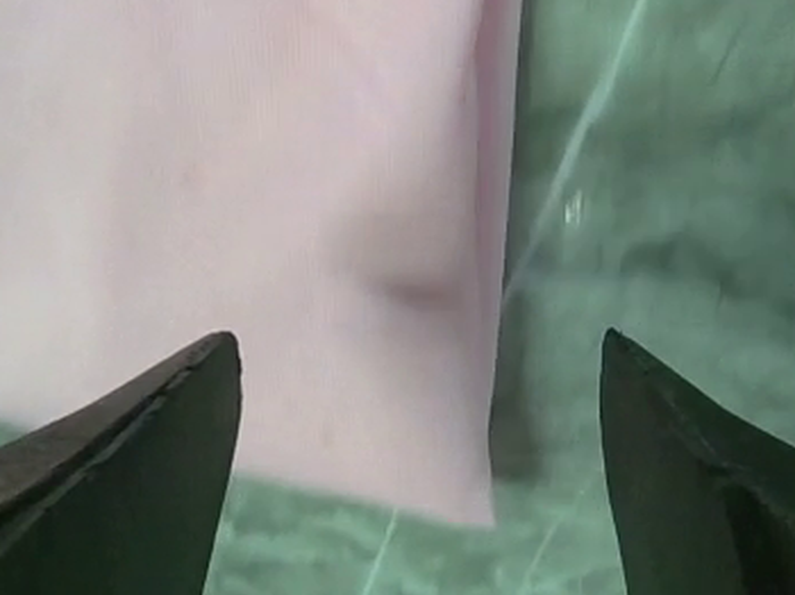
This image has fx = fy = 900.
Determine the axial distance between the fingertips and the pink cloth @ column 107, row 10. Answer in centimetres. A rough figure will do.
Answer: 7
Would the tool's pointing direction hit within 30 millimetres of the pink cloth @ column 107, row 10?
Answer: No
